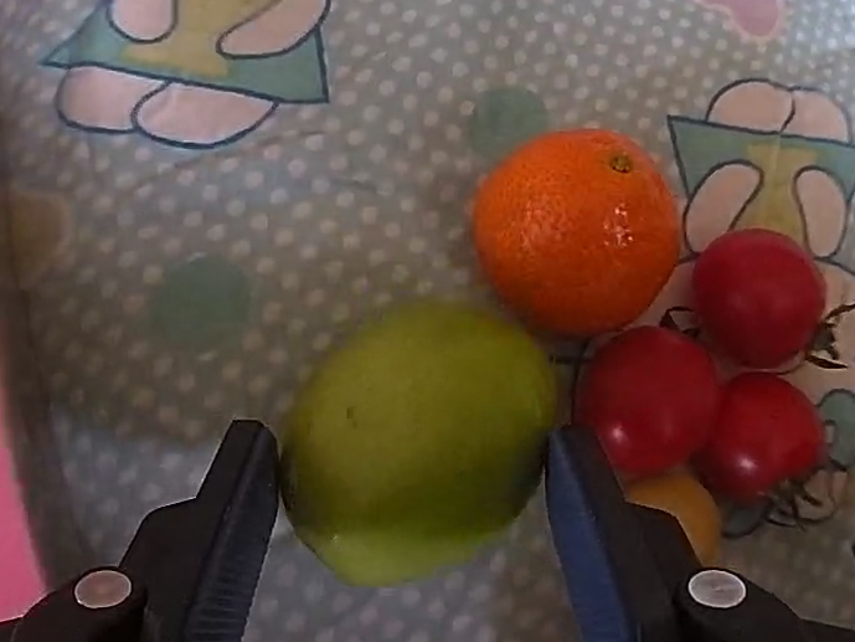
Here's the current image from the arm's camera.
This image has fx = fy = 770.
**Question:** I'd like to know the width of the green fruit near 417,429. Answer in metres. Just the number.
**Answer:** 0.051

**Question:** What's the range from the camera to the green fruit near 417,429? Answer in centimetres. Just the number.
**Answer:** 11.6

